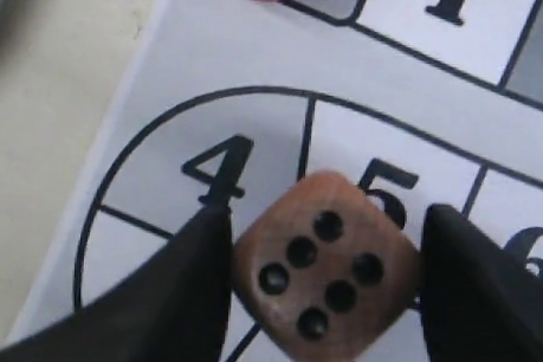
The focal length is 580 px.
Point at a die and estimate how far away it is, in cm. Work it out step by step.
Location: (325, 271)
Edge pixels: (263, 330), (385, 214)
Span in pixels = √((385 - 263)² + (330 - 214)²) = 168 px
Actual span ≈ 3.0 cm
Depth = focal length × actual span / span in pixels = 580 × 3.0 / 168 = 10.4 cm
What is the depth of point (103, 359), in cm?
6.3
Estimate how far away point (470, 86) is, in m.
0.17
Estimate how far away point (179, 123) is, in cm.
17.4
